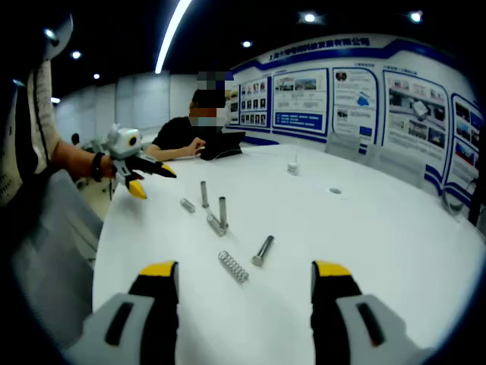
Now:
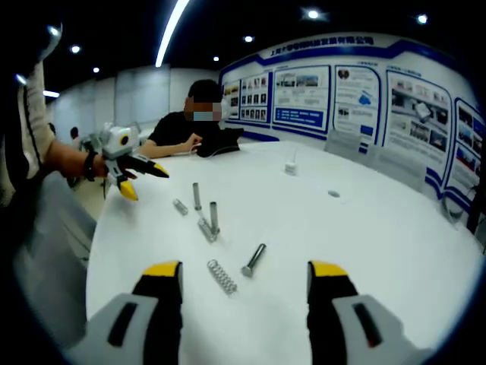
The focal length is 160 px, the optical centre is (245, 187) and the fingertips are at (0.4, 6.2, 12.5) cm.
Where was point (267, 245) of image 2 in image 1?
[275, 237]
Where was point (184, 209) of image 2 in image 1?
[192, 207]
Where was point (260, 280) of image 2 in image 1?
[268, 271]
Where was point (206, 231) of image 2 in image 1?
[215, 226]
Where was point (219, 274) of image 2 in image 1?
[230, 264]
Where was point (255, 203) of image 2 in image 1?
[261, 200]
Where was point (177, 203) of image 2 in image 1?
[184, 202]
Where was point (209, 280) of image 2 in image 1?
[220, 271]
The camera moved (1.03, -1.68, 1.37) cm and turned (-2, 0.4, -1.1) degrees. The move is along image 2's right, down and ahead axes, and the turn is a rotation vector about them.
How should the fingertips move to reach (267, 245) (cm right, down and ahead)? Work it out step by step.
In image 1: (275, 237)
Lens distortion: small
Without the rotation = (275, 237) rotated by (2, -0.4, 1.1) degrees = (273, 231)
Shift in y = 231 - 245 = -14 px
Pixels from centre = 231 - 187 = 44 px
Depth = (focal length * move down - pixels from centre * move ahead) / shift = (160 * (-1.68) - 44 * 1.37) / (-14) = (-268.8 - 60.28) / (-14) = -329.08 / (-14) = 23.5 cm
Right of the camera ~ 3.3 cm
Down from the camera ~ 9.0 cm
From the fingertips = (right, down, depth) - fingertips = (3.3, 9.0, 23.5) - (0.4, 6.2, 12.5) = (2.9, 2.8, 11.0) cm
Is that point where the fingertips would close? no
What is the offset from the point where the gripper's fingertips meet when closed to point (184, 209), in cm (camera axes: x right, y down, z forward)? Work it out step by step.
In image 1: (192, 207)
Lens distortion: small
Without the rotation = (192, 207) rotated by (2, -0.4, 1.1) degrees = (191, 200)
Shift in y = 200 - 209 = -9 px, too small to triangulate
Depth ~ 31.1 cm
Right of the camera ~ -12.6 cm
Down from the camera ~ 4.5 cm
From the fingertips = (right, down, depth) - fingertips = (-12.6, 4.5, 31.1) - (0.4, 6.2, 12.5) = (-13.0, -1.7, 18.6) cm
Is that point where the fingertips would close? no
